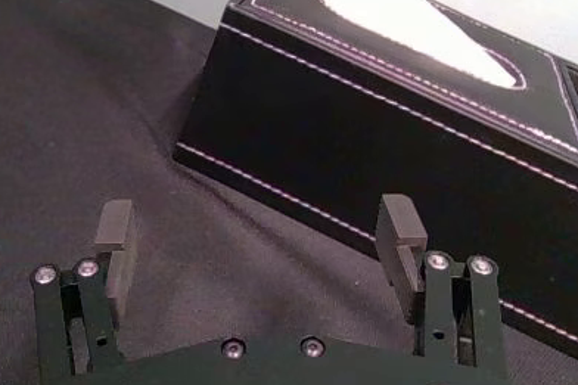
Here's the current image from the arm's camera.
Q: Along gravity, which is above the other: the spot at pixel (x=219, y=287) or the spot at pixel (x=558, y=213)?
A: It's the spot at pixel (x=558, y=213).
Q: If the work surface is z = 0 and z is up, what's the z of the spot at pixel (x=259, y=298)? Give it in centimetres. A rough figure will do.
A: Its height is 0cm.
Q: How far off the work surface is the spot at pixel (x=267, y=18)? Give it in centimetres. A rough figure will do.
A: It's 10cm up.
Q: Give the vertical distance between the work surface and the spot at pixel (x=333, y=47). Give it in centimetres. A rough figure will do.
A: It's 9cm up.
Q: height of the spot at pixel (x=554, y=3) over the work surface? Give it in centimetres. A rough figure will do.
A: It's 6cm up.
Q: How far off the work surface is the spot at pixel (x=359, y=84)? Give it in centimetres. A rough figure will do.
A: It's 9cm up.
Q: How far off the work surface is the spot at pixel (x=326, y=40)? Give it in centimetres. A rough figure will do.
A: It's 10cm up.
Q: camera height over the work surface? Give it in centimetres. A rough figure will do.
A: The camera is at 20cm.
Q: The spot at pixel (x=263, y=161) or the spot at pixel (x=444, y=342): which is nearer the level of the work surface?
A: The spot at pixel (x=263, y=161) is lower.
